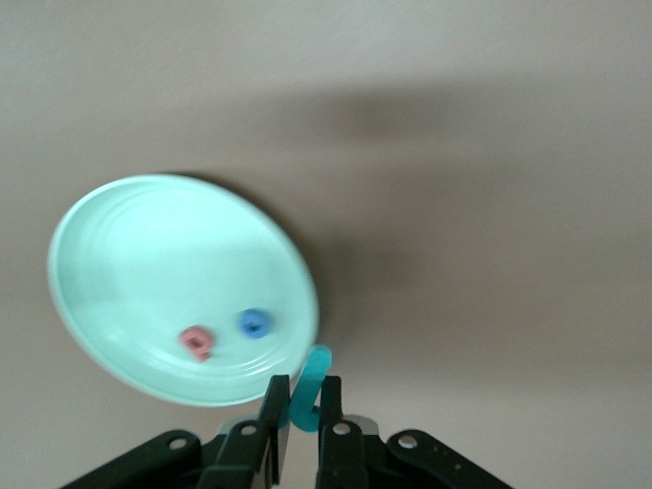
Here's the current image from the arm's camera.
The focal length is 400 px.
**Question:** How long would a straight line from the green plate located at <112, 233> to the spot at pixel <518, 237> be?
**Answer:** 29.2 centimeters.

**Question:** From where the camera sits, does the spot at pixel <573, 463> lie nearer than the green plate located at <112, 233>?
**Answer:** Nope.

**Question:** Where along the depth axis is the spot at pixel <518, 237>, counting from the camera?
**Answer:** 27.0 centimeters.

**Question:** depth of the spot at pixel <410, 32>
**Answer:** 22.3 centimeters.

**Question:** Please report the distance between the lens and the spot at pixel <555, 143>.
**Answer:** 24.2 centimeters.

**Question:** Find the distance between the spot at pixel <265, 159> and the spot at pixel <573, 463>.
**Answer:** 37.8 centimeters.

**Question:** What distance separates the spot at pixel <410, 32> from the spot at pixel <555, 143>?
**Answer:** 11.2 centimeters.

